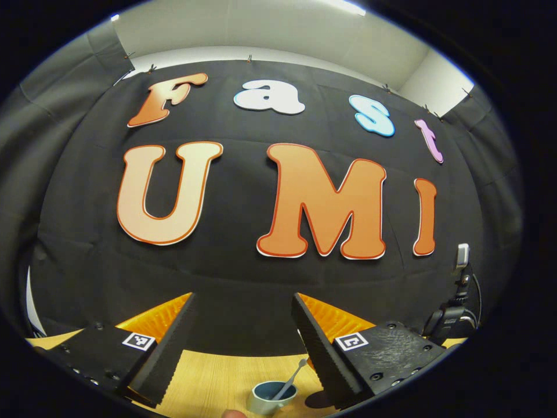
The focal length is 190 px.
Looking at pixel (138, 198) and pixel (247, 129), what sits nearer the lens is pixel (138, 198).
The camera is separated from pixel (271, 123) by fifty-three centimetres.
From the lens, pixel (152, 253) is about thirty-seven centimetres away.
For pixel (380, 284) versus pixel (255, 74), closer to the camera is pixel (380, 284).
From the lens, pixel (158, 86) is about fifty centimetres away.
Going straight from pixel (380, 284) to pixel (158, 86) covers one hundred nineteen centimetres.
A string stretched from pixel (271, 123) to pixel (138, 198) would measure forty-seven centimetres.
